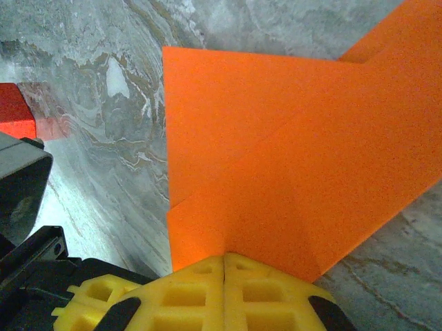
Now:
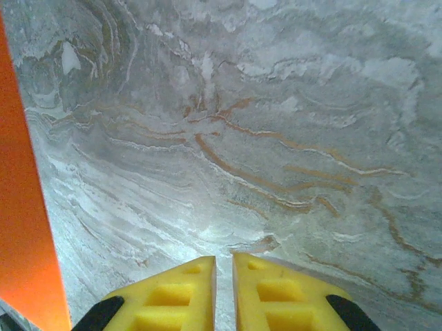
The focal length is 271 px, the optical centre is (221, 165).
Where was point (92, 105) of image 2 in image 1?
[141, 147]
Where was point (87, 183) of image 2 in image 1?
[129, 224]
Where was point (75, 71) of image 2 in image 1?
[122, 98]
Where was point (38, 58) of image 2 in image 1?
[79, 65]
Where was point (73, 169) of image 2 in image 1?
[114, 201]
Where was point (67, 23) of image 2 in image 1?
[115, 35]
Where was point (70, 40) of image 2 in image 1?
[118, 57]
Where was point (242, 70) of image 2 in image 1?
[410, 221]
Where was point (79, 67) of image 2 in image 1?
[127, 96]
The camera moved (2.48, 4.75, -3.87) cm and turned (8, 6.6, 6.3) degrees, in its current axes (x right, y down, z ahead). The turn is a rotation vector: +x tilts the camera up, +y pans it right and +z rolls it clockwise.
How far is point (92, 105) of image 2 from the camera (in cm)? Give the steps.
Same point in image 1: (141, 147)
Lens distortion: small
Corrected for the turn = (141, 147) rotated by (-8, -6.6, -6.3) degrees = (106, 196)
Shift in y = 196 - 105 = 91 px
Pixels from centre = 196 - 165 = 31 px
Depth = (focal length * move down - pixels from centre * move ahead) / shift = (271 * 4.75 - 31 * (-3.87)) / 91 = (1287.25 - (-119.97)) / 91 = 1407.22 / 91 = 15.5 cm
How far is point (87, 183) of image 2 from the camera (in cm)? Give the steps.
Same point in image 1: (129, 224)
Lens distortion: small
Corrected for the turn = (129, 224) rotated by (-8, -6.6, -6.3) degrees = (97, 282)
Shift in y = 282 - 183 = 99 px
Pixels from centre = 282 - 165 = 117 px
Depth = (focal length * move down - pixels from centre * move ahead) / shift = (271 * 4.75 - 117 * (-3.87)) / 99 = (1287.25 - (-452.79)) / 99 = 1740.04 / 99 = 17.6 cm
